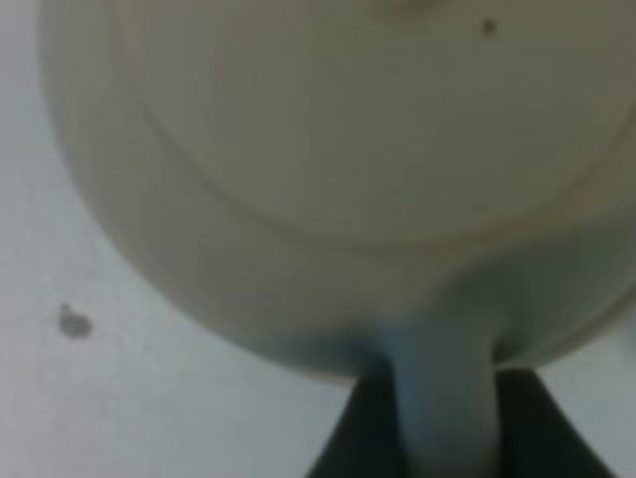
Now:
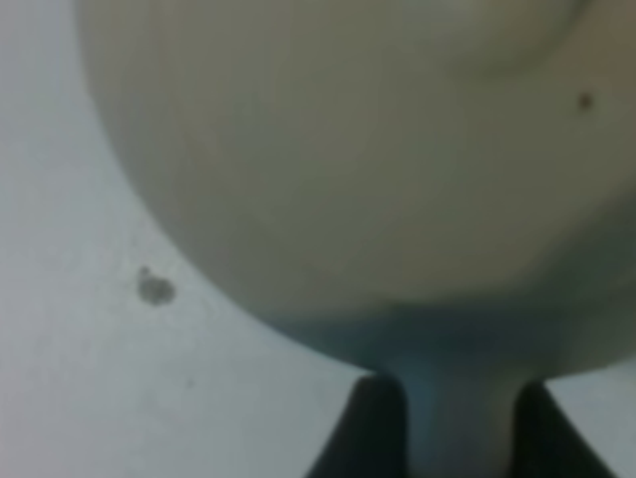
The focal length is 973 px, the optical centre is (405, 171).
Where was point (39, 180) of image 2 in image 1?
out of view
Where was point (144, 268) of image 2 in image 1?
[65, 305]
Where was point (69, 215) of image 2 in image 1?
[2, 254]
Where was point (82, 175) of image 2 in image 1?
[16, 219]
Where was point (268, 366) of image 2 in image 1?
[173, 399]
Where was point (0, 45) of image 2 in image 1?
out of view
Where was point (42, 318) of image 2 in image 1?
out of view
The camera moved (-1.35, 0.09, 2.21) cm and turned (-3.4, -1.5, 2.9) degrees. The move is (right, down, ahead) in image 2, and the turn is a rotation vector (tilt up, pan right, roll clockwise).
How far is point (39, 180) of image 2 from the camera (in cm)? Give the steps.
Same point in image 1: out of view, so can't triangulate
Depth by eye ≈ 16.6 cm
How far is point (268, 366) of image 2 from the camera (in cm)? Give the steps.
Same point in image 1: (173, 399)
Lens distortion: small
Without the rotation = (173, 399) rotated by (3.4, 1.5, -2.9) degrees = (213, 348)
Shift in x = 213 - 268 = -55 px
Pixels from centre = 213 - 405 = -192 px
Depth = (focal length × move right - pixels from centre × move ahead) / shift = (973 × (-1.35) - (-192) × 2.21) / (-55) = (-1313.55 - (-424.32)) / (-55) = -889.23 / (-55) = 16.2 cm
